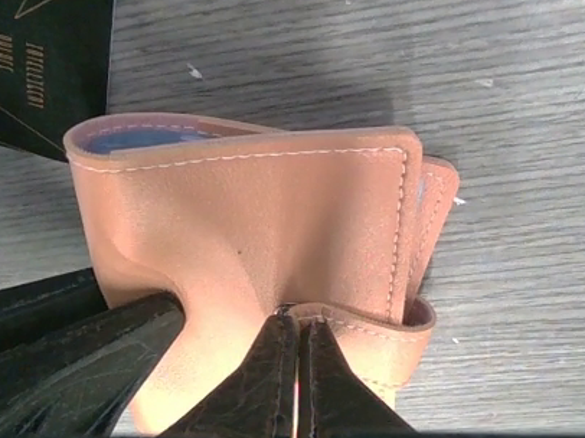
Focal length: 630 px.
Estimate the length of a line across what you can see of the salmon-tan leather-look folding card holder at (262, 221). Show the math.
Real size ≈ 7.9 cm
Edge pixels: (99, 277), (435, 239)
Apparent size = √((435 − 99)² + (277 − 239)²) = 338 px
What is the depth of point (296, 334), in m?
0.13
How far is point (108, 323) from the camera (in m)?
0.14
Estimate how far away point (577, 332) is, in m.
0.17
